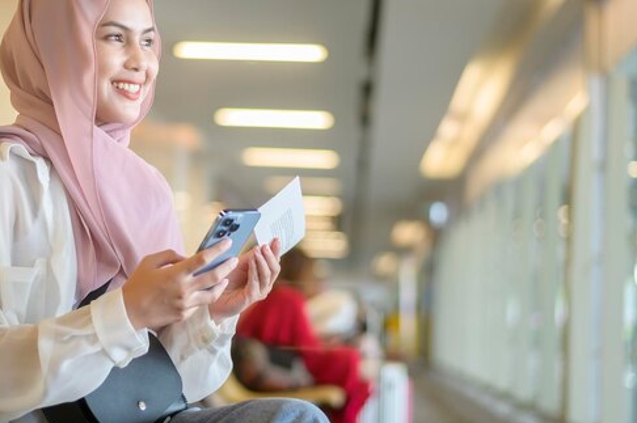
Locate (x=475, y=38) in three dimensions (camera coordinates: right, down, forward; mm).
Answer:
(1196, -1322, 8070)

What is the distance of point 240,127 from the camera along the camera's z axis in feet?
40.5

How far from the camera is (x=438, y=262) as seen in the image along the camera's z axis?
19596 mm

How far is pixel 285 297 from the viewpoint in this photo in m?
5.41

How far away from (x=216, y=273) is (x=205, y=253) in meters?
0.04

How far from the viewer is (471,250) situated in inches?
591

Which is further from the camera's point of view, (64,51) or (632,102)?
(632,102)

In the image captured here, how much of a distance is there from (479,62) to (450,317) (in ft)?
29.4

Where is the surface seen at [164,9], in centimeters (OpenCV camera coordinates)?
(-110, -144, 750)

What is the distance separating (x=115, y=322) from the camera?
1.33 meters

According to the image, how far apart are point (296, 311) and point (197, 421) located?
380 centimetres

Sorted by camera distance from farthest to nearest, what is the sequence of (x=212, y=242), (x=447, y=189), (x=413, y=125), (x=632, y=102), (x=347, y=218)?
(x=347, y=218) > (x=447, y=189) > (x=413, y=125) > (x=632, y=102) > (x=212, y=242)

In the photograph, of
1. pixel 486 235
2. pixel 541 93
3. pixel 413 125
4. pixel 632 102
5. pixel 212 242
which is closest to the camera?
pixel 212 242

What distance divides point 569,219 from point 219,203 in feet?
32.5

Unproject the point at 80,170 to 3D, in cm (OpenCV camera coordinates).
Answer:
(-34, -6, 151)

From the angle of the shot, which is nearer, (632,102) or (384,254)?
(632,102)

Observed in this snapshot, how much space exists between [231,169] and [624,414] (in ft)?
32.4

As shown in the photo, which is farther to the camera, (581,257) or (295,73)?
(295,73)

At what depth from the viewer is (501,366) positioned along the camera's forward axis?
12.0 meters

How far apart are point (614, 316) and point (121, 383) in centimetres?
546

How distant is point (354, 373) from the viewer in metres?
5.48

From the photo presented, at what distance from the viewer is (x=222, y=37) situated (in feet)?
27.5

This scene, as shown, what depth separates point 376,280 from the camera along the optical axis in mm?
39693
